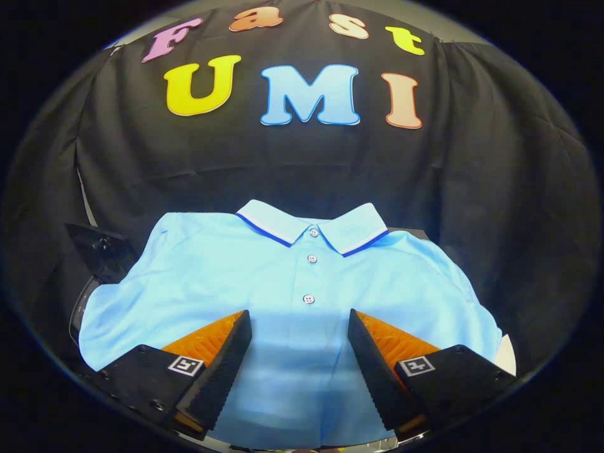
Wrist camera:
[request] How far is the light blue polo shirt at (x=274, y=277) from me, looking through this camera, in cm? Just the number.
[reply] 16.3
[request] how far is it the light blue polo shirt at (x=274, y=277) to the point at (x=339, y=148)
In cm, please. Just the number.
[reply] 66.0
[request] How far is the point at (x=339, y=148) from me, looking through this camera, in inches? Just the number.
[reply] 26.9
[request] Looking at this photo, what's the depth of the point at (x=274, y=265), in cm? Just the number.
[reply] 17.3
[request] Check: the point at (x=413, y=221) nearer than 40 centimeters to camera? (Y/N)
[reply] N.
